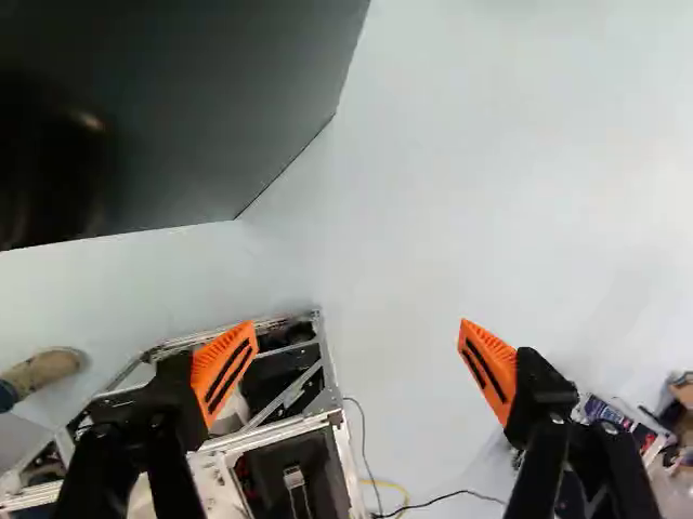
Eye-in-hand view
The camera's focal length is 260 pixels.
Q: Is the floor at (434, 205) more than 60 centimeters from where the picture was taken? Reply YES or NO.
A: YES
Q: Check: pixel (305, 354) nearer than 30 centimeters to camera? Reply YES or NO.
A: NO
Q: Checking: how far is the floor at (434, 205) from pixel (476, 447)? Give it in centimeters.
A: 115.9 centimeters
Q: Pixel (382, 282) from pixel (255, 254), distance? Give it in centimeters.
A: 45.7 centimeters
